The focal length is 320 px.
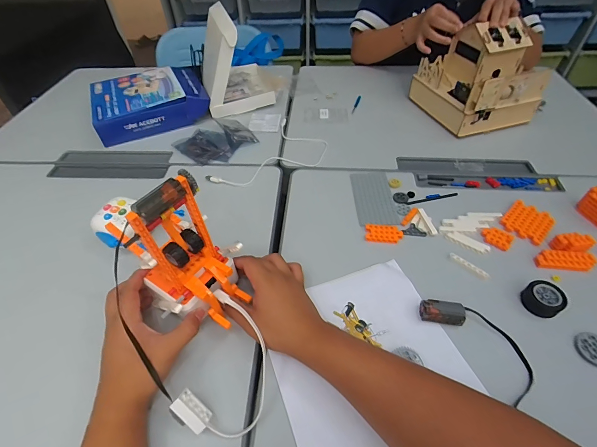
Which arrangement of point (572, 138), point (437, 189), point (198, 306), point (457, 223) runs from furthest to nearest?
point (572, 138), point (437, 189), point (457, 223), point (198, 306)

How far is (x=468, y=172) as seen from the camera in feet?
2.050

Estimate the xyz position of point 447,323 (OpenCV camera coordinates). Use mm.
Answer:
(183, 123, 404)

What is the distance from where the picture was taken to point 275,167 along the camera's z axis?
2.043 ft

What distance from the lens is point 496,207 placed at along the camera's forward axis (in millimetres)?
555

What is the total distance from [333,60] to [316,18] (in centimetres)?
22.6

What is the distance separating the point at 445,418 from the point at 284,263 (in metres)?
0.238

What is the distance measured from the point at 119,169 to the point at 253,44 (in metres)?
0.691

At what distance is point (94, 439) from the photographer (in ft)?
0.943

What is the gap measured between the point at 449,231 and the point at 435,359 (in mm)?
201

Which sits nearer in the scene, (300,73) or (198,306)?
(198,306)

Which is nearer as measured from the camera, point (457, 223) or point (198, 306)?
point (198, 306)

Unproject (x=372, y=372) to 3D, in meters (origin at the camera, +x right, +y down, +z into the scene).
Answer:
(0.071, 0.143, 0.313)

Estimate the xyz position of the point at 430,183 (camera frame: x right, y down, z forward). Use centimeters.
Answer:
(23.6, -7.1, 59.1)

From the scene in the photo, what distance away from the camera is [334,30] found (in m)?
1.725

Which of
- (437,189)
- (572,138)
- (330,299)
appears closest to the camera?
(330,299)

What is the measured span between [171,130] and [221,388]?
1.867 ft

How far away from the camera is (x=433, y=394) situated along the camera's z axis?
0.954 feet

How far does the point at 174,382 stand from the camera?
36.9 cm

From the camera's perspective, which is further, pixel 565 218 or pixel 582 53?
pixel 582 53

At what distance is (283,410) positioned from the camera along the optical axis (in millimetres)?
347

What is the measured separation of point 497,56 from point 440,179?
305 millimetres

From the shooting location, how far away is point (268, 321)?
1.181 feet
